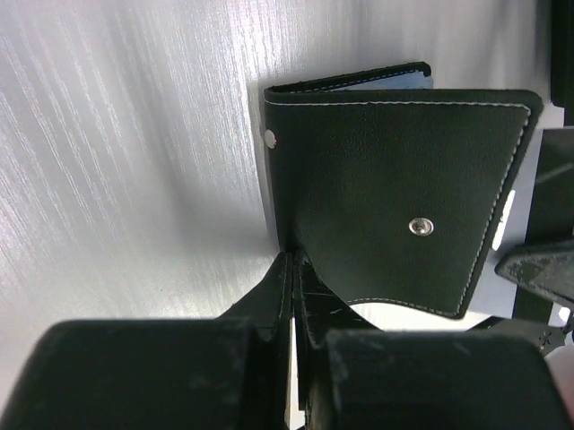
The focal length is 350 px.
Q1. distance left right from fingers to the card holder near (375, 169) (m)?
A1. Right by 0.026 meters

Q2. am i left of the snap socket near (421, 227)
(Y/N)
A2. Y

